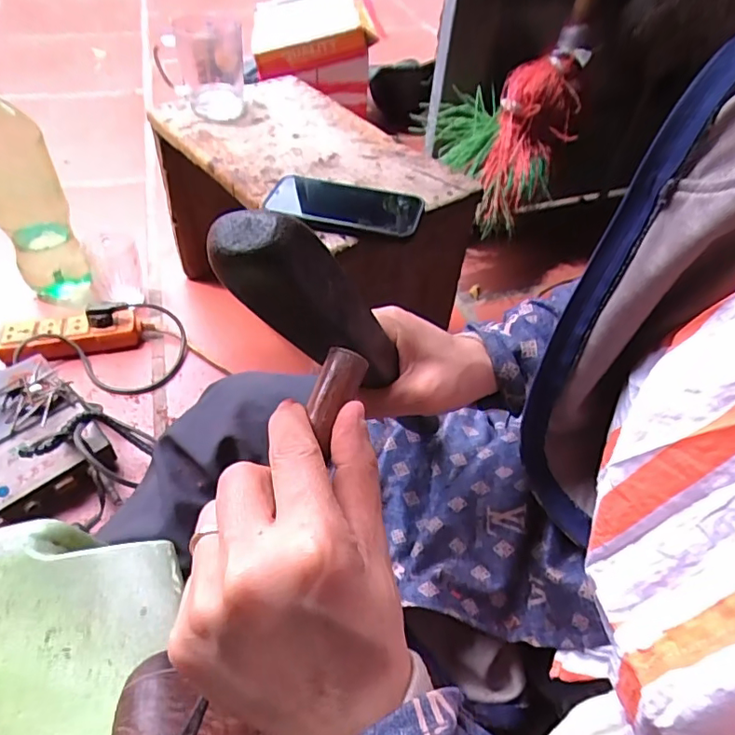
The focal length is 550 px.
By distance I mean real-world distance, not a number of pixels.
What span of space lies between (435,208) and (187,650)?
536 millimetres

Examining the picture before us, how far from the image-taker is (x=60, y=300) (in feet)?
2.784

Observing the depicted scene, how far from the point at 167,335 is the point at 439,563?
58.9 cm

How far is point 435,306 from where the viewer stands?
74.3cm

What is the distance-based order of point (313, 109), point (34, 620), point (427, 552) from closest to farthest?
point (34, 620), point (427, 552), point (313, 109)

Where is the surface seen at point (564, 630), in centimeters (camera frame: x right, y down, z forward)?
(12.9, 17.1, 35.5)

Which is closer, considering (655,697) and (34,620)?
(655,697)

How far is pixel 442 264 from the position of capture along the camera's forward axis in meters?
0.702

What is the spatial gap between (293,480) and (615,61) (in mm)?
930

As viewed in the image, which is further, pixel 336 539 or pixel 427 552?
pixel 427 552

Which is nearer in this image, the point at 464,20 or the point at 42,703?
the point at 42,703

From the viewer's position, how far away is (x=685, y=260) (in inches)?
9.70

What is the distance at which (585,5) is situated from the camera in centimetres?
76.3

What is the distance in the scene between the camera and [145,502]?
48.5cm

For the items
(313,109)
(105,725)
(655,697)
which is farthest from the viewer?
(313,109)

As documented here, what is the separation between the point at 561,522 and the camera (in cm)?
36.2

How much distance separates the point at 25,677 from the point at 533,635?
31.7 cm

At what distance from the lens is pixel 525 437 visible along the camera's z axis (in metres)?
0.350

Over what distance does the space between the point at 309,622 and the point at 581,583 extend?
0.242m

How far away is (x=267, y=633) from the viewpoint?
0.166m

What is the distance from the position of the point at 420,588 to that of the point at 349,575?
0.747 ft

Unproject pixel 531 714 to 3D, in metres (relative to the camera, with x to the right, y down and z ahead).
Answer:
(0.118, 0.251, 0.392)

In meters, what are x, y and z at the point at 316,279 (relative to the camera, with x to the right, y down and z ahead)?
(-0.022, -0.037, 0.230)
